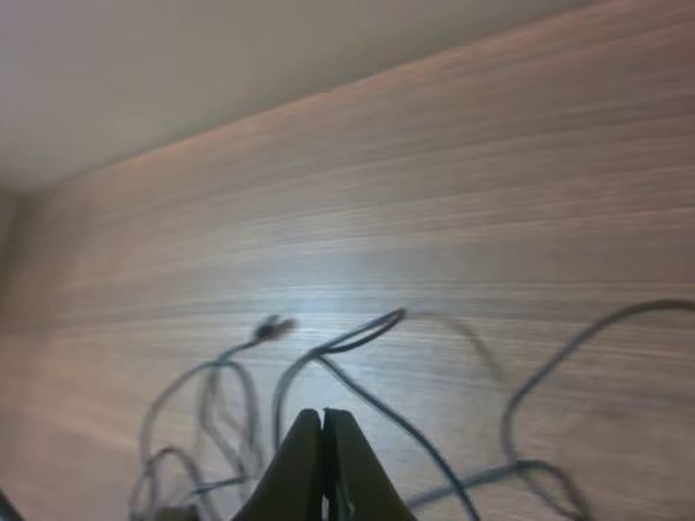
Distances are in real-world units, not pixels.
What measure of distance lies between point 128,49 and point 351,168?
27.1cm

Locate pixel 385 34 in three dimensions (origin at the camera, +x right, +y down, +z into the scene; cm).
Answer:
(3.4, -20.3, 42.1)

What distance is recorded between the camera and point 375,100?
0.437 metres

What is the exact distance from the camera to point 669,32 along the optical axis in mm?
311

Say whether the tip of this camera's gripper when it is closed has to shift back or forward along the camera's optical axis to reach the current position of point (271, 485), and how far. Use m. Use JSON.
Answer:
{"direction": "back", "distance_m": 0.032}

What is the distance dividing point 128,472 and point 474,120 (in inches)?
18.38

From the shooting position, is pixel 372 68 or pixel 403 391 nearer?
pixel 403 391

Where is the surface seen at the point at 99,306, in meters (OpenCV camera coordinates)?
(-0.325, 0.060, 0.598)

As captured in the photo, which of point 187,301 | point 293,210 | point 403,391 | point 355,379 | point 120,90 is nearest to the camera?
point 403,391

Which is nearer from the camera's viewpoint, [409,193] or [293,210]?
[409,193]

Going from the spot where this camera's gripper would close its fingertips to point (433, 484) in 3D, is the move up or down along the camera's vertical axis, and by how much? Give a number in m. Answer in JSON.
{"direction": "down", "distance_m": 0.108}

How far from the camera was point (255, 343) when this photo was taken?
424mm

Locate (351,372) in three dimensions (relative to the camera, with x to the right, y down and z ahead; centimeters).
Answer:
(0.2, 8.6, 36.1)

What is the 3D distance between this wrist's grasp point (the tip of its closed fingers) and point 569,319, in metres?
0.239

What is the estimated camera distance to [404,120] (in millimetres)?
410

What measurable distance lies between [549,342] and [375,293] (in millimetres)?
131

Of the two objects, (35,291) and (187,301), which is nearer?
(187,301)

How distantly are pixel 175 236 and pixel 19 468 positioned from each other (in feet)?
1.212

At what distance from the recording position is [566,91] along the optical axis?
0.337 m

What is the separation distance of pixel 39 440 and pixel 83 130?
16.36 inches

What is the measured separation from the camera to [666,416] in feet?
0.819

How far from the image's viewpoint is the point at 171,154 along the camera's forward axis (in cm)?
61.4

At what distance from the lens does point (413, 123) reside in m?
0.404

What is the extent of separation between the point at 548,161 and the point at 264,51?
291 millimetres

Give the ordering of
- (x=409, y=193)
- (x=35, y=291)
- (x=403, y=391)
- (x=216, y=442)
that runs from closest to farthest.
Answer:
(x=403, y=391) < (x=409, y=193) < (x=216, y=442) < (x=35, y=291)

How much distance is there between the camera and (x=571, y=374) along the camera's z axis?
27.9 cm

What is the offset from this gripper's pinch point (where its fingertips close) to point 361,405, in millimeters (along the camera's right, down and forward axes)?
(14, 73, 252)
